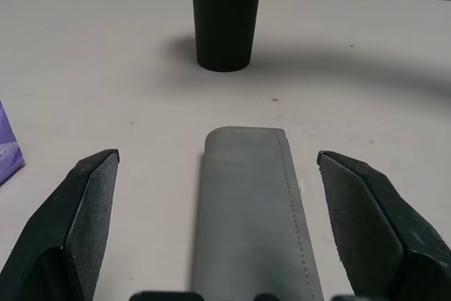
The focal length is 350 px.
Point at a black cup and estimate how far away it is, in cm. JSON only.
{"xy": [225, 12], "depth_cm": 33.9}
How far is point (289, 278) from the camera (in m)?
0.154
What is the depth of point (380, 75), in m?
0.362
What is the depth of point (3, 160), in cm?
23.9
